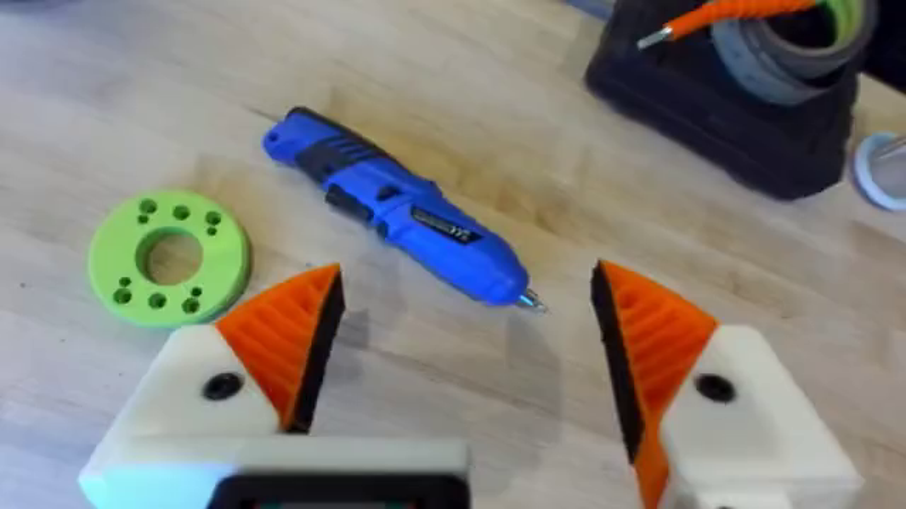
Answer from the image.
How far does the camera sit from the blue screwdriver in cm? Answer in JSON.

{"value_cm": 34.7}

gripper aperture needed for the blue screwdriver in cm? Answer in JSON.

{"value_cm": 5.4}

